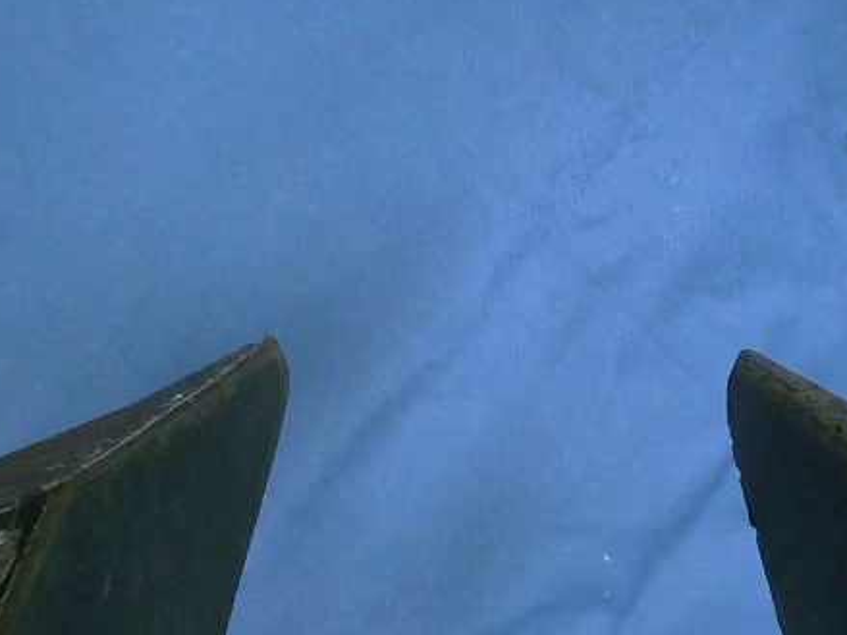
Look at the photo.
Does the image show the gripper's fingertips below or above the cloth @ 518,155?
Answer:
below
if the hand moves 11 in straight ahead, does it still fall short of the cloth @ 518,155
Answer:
no
